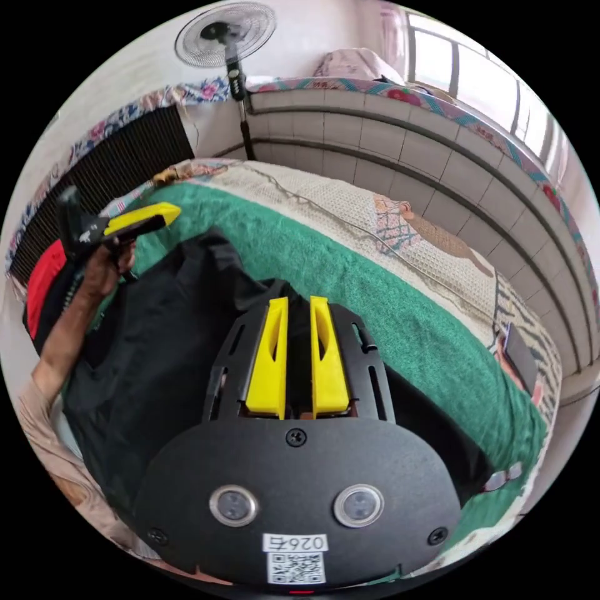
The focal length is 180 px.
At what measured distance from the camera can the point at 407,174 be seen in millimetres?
686

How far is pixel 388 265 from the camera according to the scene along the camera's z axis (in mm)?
287

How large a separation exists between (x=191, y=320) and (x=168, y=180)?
0.672 metres

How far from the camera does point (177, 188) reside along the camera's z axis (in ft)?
1.497

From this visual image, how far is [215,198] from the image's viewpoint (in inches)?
14.98

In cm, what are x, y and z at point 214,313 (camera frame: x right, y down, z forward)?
(-12.4, 1.3, 23.2)

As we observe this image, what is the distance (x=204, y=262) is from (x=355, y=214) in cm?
32.1

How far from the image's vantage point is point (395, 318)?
0.227 metres

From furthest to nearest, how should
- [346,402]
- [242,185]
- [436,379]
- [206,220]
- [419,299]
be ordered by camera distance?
[242,185] > [206,220] > [419,299] > [436,379] > [346,402]

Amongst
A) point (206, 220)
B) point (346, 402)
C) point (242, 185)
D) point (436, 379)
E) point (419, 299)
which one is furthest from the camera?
point (242, 185)

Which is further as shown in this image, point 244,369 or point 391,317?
point 391,317

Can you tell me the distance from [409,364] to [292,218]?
1.121 ft

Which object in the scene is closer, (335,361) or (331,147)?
(335,361)

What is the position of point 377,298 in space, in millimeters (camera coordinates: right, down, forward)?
(110, -8, 240)

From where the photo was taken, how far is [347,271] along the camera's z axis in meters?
0.262

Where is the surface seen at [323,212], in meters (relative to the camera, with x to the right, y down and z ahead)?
(0.048, -0.202, 0.356)

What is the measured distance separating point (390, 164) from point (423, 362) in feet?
3.327

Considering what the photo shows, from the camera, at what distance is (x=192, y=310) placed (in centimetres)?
24.1

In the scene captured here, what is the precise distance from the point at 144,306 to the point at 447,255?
1.997 feet

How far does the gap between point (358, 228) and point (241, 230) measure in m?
0.232

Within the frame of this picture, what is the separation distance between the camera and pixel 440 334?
8.32 inches

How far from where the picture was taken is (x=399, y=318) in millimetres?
227

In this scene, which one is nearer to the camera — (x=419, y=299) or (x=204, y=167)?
(x=419, y=299)
